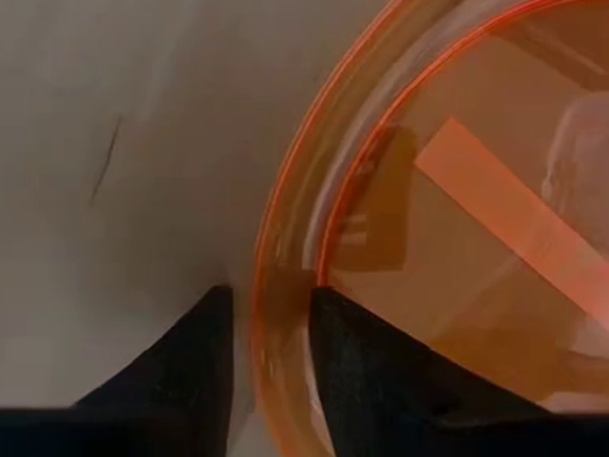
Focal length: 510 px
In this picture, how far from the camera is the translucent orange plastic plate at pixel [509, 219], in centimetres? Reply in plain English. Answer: Measured from the camera, the translucent orange plastic plate at pixel [509, 219] is 11.2 cm away.
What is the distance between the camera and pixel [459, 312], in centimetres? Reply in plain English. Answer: From the viewpoint of this photo, pixel [459, 312] is 11.5 cm away.
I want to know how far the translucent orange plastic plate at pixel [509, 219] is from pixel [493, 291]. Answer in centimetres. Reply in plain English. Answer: The distance separating the translucent orange plastic plate at pixel [509, 219] and pixel [493, 291] is roughly 1.6 cm.
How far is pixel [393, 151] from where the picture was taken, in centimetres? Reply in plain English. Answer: The range from the camera to pixel [393, 151] is 10.1 cm.
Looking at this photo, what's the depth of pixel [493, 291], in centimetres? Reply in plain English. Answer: From the lens, pixel [493, 291] is about 11.6 cm away.
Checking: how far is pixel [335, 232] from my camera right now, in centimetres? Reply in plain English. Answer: The distance from the camera to pixel [335, 232] is 10.3 cm.
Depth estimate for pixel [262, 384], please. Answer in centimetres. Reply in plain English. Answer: The distance between the lens and pixel [262, 384] is 10.9 cm.
